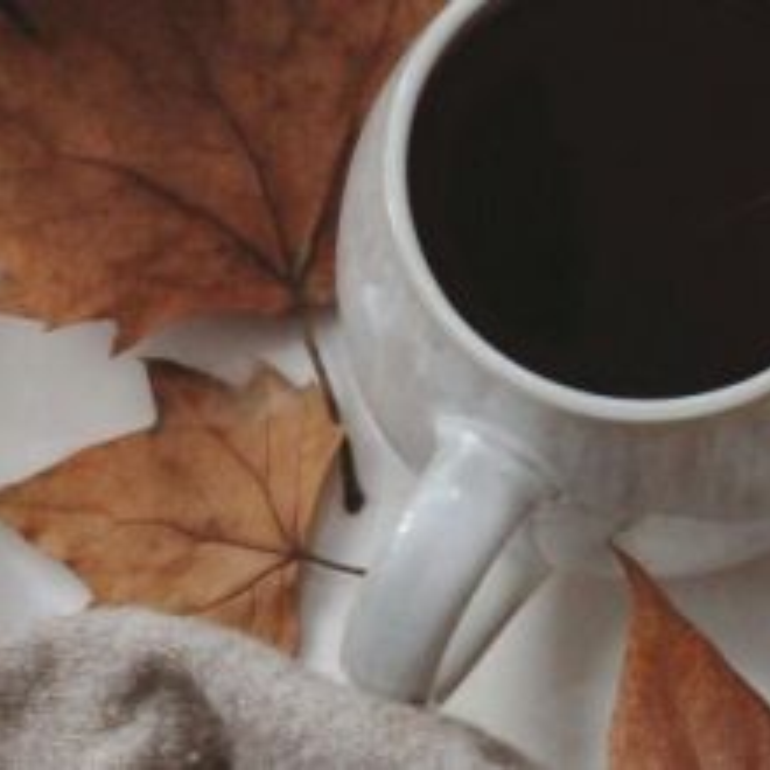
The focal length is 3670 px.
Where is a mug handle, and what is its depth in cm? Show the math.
Pixel: (439, 558)
Opposite edges: (369, 691), (498, 442)
Size in the image = √((498 − 369)² + (691 − 442)²) = 280 px
Physical size ≈ 4.8 cm
Distance from the camera = focal length × physical size / size in the image = 3670 × 4.8 / 280 = 62.9 cm
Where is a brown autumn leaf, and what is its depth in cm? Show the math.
Pixel: (190, 502)
Opposite edges: (26, 537), (327, 470)
Size in the image = √((327 − 26)² + (537 − 470)²) = 308 px
Physical size ≈ 6.0 cm
Distance from the camera = focal length × physical size / size in the image = 3670 × 6.0 / 308 = 71.5 cm
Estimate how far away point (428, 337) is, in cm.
63.7
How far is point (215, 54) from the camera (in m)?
0.727
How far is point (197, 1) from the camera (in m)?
0.725
